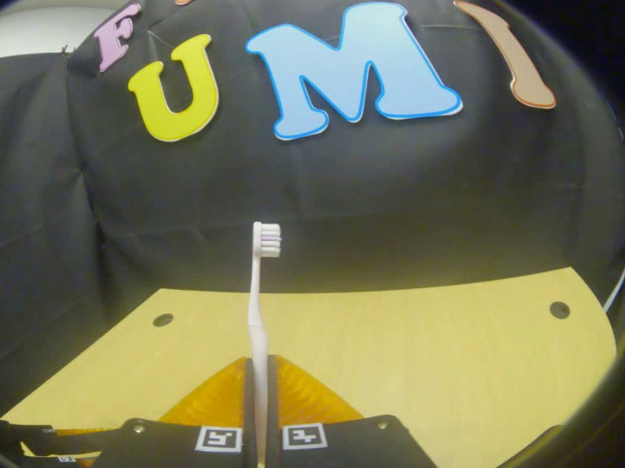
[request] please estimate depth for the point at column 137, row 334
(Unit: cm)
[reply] It's 44.7 cm away.
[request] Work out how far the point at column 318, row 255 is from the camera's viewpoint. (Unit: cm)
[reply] Maybe 54.2 cm.
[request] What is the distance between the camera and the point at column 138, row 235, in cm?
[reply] It's roughly 68.6 cm from the lens.
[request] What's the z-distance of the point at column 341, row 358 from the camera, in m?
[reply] 0.363 m, roughly.
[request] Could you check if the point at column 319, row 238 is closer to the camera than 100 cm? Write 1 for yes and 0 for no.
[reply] 1
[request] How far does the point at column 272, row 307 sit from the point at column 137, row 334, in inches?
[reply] Estimated: 12.6 in.
